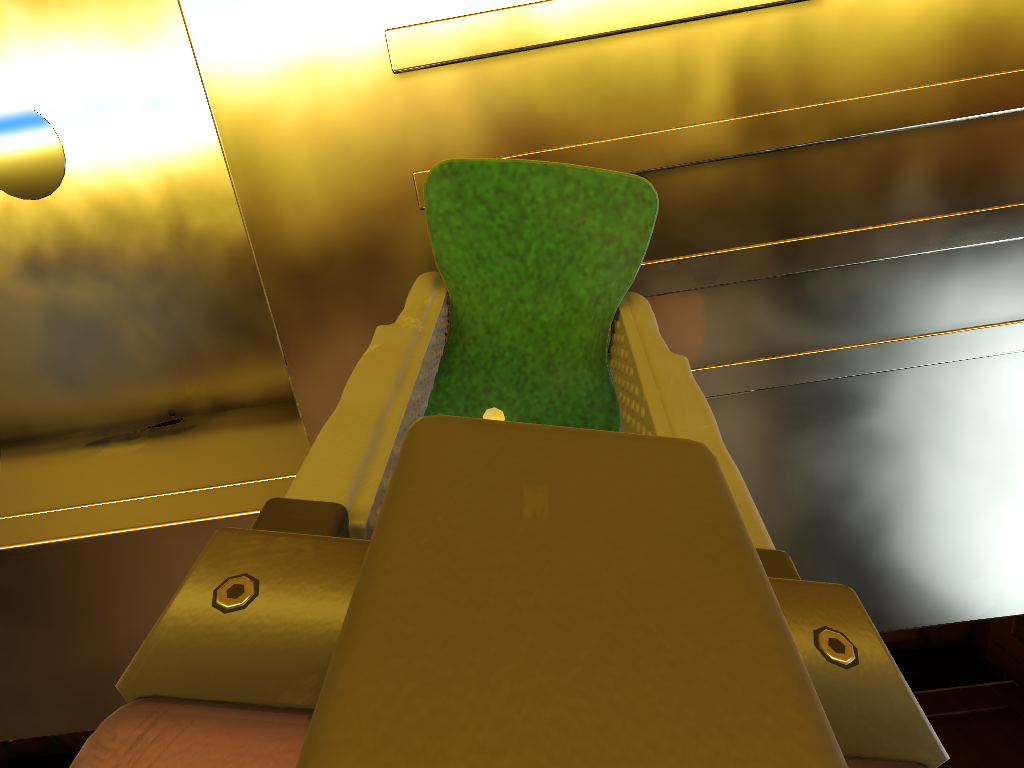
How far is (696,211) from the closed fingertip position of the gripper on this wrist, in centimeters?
6.4

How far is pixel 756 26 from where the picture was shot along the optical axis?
155mm

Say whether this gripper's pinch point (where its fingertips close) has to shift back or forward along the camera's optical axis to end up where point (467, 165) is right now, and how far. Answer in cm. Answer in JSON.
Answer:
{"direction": "back", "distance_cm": 3.1}

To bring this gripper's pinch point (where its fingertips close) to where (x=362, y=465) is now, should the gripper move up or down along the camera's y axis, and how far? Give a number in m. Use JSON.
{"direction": "down", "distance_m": 0.039}

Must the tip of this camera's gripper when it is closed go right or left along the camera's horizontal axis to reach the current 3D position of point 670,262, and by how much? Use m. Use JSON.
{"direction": "right", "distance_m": 0.047}

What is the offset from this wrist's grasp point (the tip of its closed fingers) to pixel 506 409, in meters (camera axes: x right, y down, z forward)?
(-0.008, 0.033, -0.011)

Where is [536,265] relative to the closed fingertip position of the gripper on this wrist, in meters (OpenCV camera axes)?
(0.001, -0.008, -0.023)

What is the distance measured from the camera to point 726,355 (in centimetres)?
18.4

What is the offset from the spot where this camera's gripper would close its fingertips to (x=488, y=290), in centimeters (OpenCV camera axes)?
(-1.3, -0.1, -2.1)

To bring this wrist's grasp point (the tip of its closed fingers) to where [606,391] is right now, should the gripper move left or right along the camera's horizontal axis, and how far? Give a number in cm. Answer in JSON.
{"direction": "right", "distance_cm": 2.3}

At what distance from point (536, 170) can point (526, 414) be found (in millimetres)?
69

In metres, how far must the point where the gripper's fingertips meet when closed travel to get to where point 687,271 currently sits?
0.06

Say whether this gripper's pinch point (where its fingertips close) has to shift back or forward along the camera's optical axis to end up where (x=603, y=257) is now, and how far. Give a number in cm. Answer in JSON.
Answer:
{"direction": "back", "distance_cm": 2.3}

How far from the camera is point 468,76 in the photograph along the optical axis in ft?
0.52

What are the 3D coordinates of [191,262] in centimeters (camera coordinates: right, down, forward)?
(-20.7, -7.9, 33.2)

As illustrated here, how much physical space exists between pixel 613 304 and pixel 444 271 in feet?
0.16

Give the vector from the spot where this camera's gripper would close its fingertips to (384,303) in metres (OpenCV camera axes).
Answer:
(-0.051, -0.003, 0.012)

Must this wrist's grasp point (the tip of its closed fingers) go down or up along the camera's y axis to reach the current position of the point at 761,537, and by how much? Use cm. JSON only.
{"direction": "down", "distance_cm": 5.0}

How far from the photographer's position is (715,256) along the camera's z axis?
172mm

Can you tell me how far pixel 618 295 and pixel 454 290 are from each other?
0.05 metres
